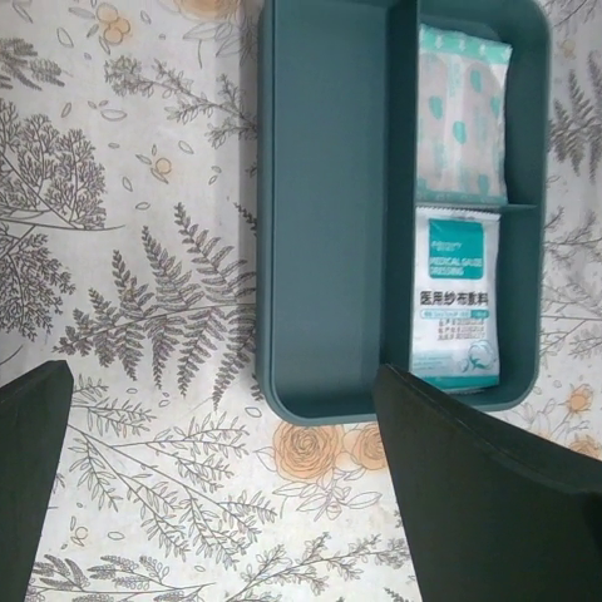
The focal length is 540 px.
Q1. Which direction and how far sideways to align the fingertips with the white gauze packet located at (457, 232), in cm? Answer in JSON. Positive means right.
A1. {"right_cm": 12.3}

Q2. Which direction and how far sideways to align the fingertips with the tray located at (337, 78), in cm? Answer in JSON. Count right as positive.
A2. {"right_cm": 5.6}

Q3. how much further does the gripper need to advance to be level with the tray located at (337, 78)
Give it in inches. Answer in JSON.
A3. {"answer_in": 7.3}

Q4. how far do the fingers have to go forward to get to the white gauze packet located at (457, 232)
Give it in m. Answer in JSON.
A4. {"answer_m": 0.136}

